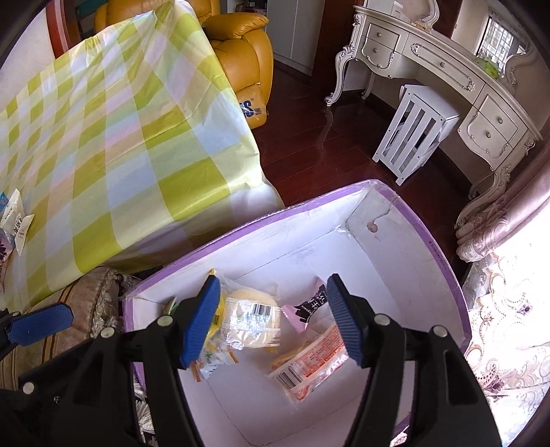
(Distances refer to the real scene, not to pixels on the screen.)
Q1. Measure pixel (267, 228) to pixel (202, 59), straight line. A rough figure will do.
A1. 210 mm

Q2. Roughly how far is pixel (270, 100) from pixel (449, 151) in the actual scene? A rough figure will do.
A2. 1327 mm

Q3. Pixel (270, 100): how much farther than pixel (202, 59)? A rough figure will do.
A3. 1086 mm

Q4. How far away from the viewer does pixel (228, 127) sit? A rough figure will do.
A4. 194 mm

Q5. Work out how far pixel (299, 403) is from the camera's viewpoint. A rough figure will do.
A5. 196 mm

